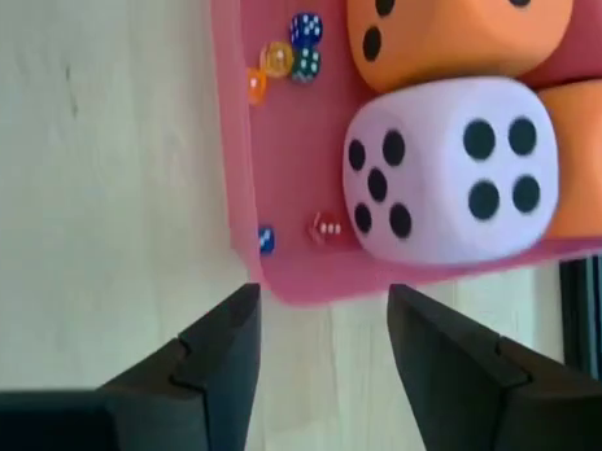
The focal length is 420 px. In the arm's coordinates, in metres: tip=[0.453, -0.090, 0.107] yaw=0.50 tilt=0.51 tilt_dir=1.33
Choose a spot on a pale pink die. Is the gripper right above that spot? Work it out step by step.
Pale pink die: pixel (448, 170)
Going straight down, the gripper lands at: (227, 270)
Error right in the picture ≈ 0.076 m
Error up in the picture ≈ 0.046 m
Picture right, in the arm's axes = (cos(yaw), sin(yaw)) = (cos(0.50), sin(0.50)) = (0.878, 0.479)
Picture up, in the arm's axes = (-sin(yaw), cos(yaw)) = (-0.479, 0.878)
Move = error right × picture right + error up × picture up = 0.076 × (0.878, 0.479) + 0.046 × (-0.479, 0.878) = (0.045, 0.077) m
Goal = tip + move = (0.453, -0.090) + (0.045, 0.077) = (0.498, -0.013) m
Distance to move = √(0.045² + 0.077²) = 0.089 m
Lined up (within 0.02 m)? 0.089 ≥ 0.02, so no
